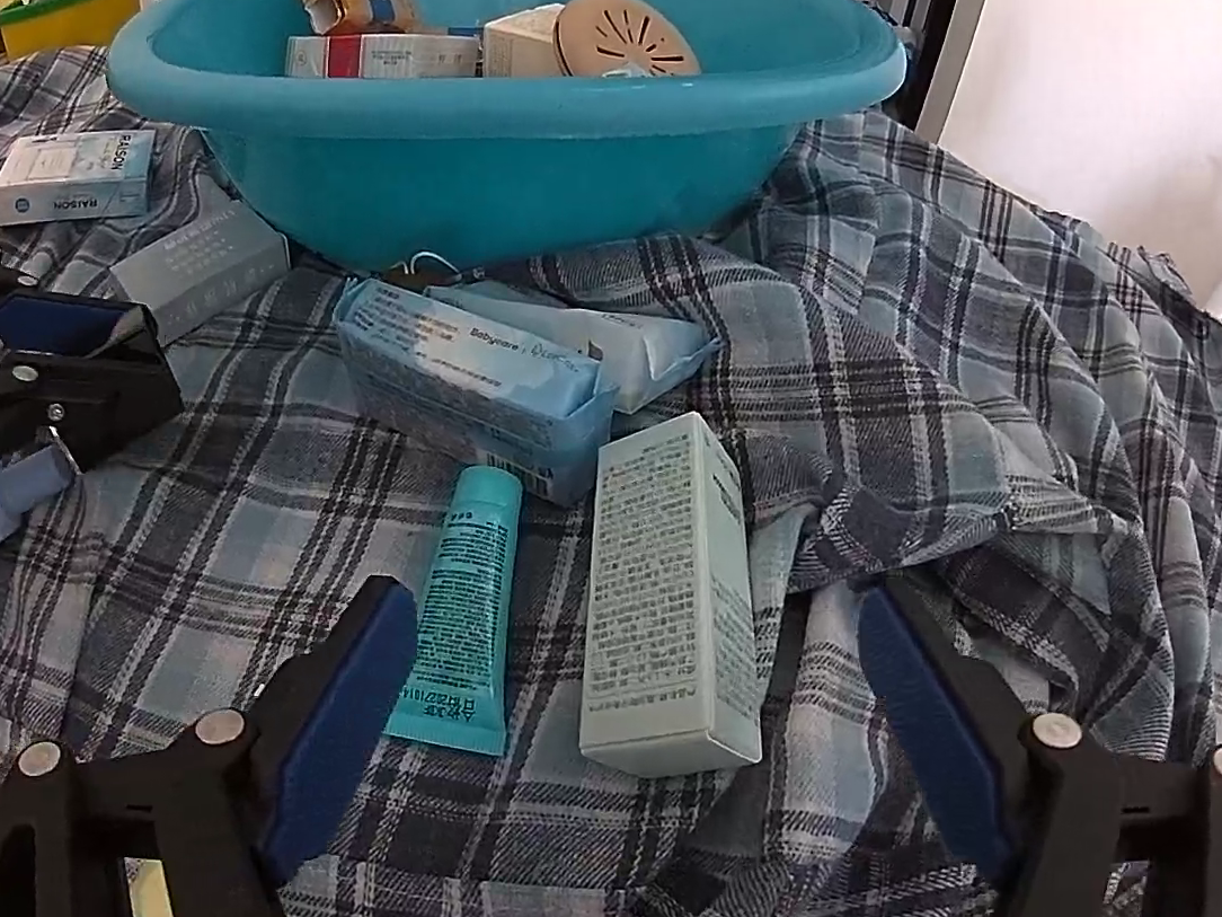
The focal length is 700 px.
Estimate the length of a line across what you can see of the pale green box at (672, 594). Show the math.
Actual size ≈ 3.6 cm
Edges: (587, 590), (753, 599)
Size in the image = sqrt((753 - 587)^2 + (599 - 590)^2) = 166 px
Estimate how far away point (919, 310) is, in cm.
24.5
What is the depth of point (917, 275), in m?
0.247
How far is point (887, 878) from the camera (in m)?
0.118
